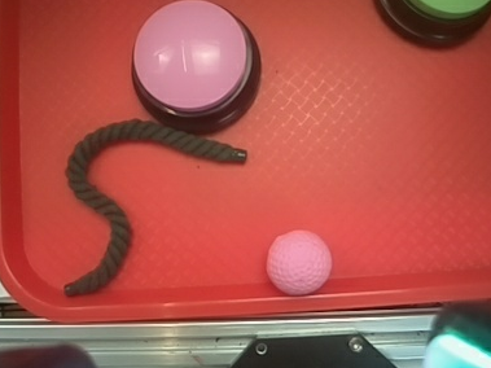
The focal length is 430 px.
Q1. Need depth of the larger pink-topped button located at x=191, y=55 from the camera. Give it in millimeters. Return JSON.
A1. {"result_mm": 261}

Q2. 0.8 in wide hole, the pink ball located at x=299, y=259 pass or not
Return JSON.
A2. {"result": false}

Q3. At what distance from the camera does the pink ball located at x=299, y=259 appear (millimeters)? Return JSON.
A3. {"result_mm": 268}

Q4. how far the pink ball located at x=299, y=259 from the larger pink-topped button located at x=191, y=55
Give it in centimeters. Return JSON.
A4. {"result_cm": 14.3}

